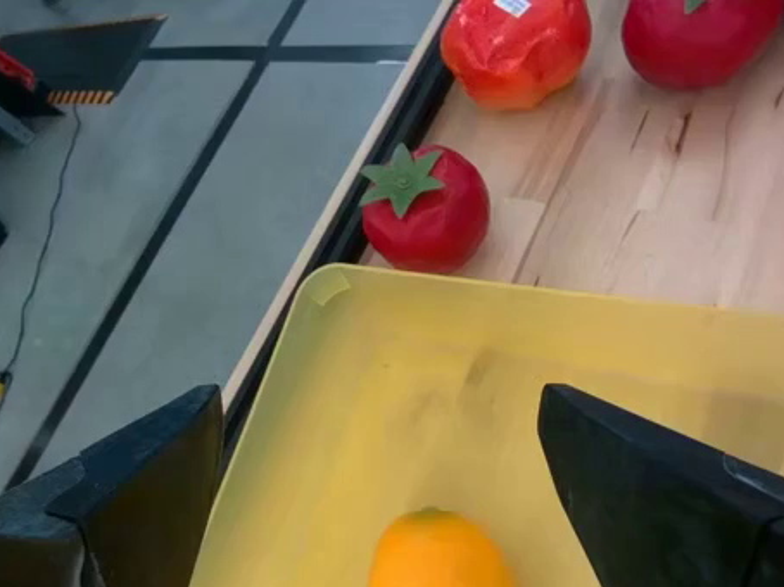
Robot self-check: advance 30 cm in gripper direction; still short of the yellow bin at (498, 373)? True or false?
false
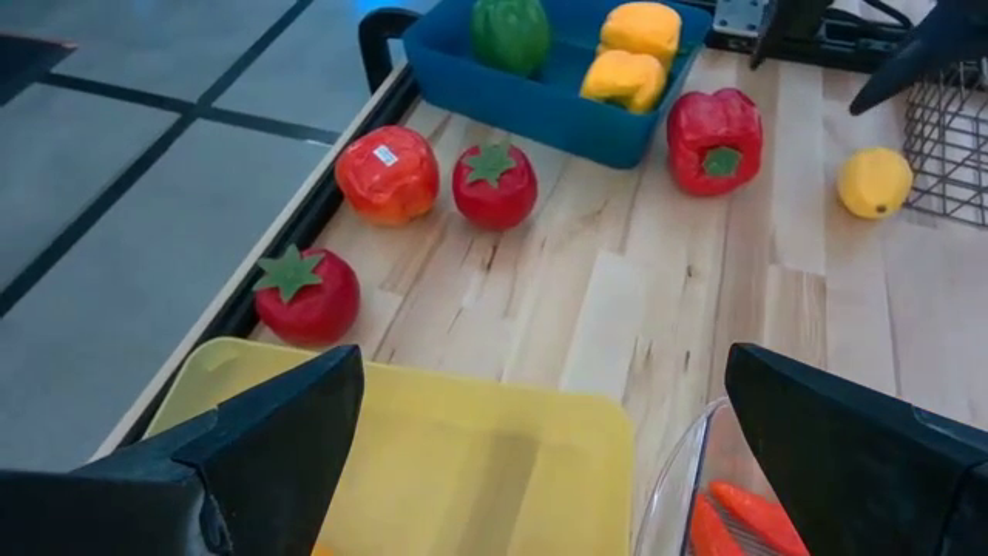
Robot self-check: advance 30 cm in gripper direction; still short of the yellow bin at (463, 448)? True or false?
false
